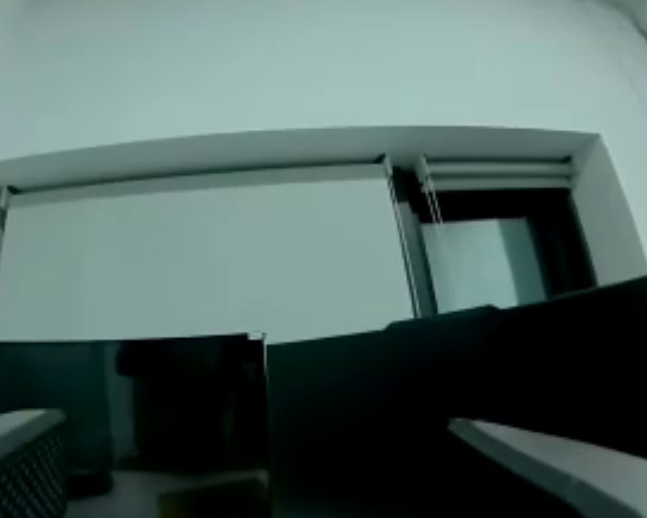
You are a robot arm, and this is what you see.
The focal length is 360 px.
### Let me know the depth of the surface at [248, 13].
1.063 m.

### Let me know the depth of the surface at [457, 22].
1.217 m.

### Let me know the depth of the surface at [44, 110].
0.829 m.

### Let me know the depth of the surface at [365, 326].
0.977 m.

